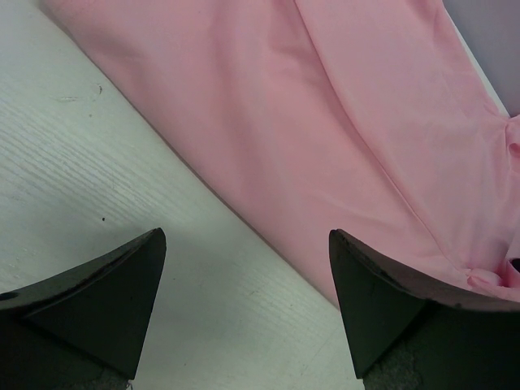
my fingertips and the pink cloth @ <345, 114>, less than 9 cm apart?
Nope.
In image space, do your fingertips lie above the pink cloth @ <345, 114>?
Nope.
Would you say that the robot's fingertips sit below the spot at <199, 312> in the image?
Nope.
